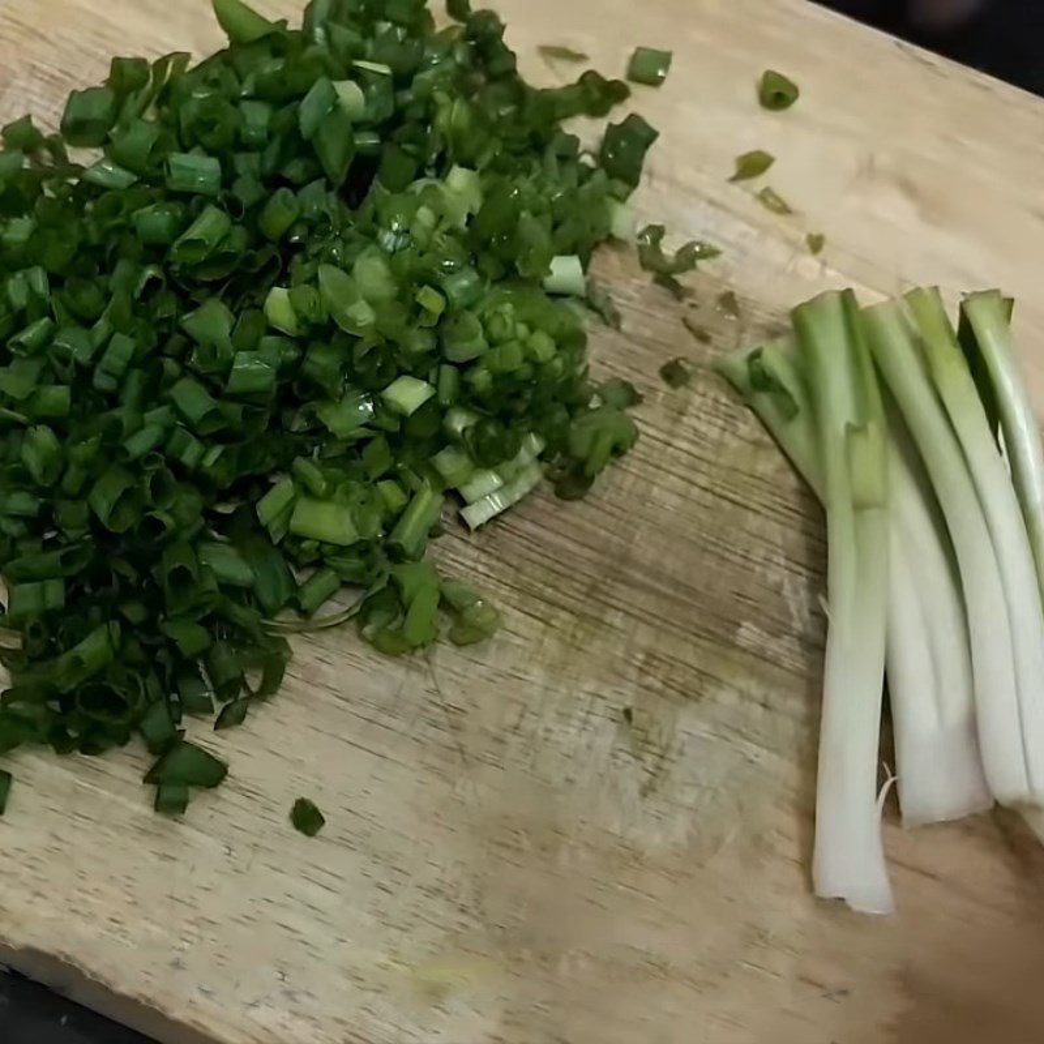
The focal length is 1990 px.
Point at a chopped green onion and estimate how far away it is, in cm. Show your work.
Pixel: (187, 767)
Endpoints: (149, 769), (227, 767)
Size in pixels = sqrt((227 - 149)^2 + (769 - 767)^2) = 78 px
True size ≈ 1.1 cm
Depth = focal length * true size / size in pixels = 1990 * 1.1 / 78 = 28.1 cm
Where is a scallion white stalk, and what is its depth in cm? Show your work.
Pixel: (851, 602)
Endpoints: (841, 294), (861, 910)
Size in pixels = sqrt((861 - 841)^2 + (910 - 294)^2) = 616 px
True size ≈ 8.7 cm
Depth = focal length * true size / size in pixels = 1990 * 8.7 / 616 = 28.1 cm
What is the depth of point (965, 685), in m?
0.283
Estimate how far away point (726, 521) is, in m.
0.294
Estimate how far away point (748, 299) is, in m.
0.304
